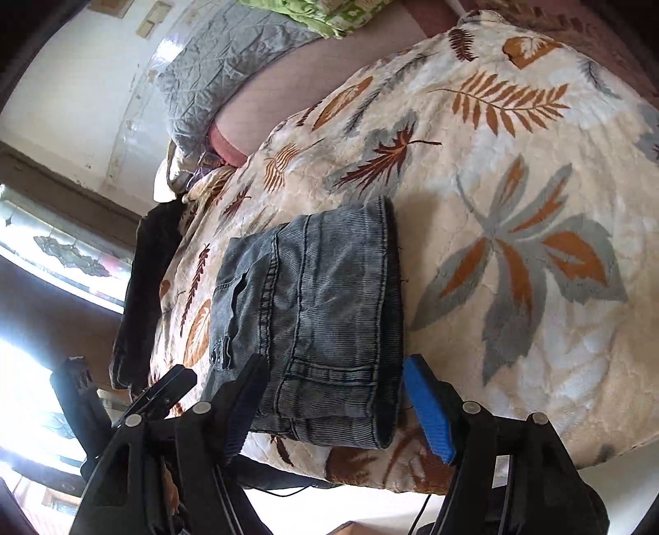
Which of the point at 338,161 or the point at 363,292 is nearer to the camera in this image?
the point at 363,292

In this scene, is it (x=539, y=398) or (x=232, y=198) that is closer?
(x=539, y=398)

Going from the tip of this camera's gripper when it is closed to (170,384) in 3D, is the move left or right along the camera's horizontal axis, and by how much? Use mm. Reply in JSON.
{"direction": "left", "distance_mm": 142}

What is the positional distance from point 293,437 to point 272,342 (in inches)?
2.99

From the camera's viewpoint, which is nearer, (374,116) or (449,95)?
(449,95)

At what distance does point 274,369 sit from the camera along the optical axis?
181 mm

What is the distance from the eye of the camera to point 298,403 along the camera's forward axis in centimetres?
15.4

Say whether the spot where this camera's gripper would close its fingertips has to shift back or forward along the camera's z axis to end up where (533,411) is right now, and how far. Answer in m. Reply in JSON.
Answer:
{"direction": "back", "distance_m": 0.033}

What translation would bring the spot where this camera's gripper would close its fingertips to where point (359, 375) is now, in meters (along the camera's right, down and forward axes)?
(0.015, 0.015, 0.017)

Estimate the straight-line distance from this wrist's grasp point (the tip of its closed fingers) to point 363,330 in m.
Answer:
0.04

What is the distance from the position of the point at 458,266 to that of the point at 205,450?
0.17 metres

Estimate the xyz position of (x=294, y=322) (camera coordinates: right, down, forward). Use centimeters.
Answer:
(-3.0, 2.4, 19.1)

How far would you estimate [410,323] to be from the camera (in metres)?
0.17

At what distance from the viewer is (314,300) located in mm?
186

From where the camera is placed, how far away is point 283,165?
0.41 metres

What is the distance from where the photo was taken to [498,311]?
0.13 metres

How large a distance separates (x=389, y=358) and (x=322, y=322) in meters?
0.05

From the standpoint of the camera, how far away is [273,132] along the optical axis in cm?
57.5

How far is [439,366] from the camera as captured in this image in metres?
0.14

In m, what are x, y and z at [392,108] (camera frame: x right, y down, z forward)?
(0.080, -0.245, 0.270)

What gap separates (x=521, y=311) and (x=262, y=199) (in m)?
0.42

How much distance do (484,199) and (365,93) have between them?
13.18 inches

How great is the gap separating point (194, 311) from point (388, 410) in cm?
44.5

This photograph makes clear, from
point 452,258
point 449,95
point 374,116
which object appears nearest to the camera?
point 452,258

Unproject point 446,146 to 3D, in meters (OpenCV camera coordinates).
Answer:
(0.109, -0.139, 0.198)

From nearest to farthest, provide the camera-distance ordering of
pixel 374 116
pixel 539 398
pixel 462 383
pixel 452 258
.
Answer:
pixel 539 398 → pixel 462 383 → pixel 452 258 → pixel 374 116

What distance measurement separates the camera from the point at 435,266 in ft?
0.54
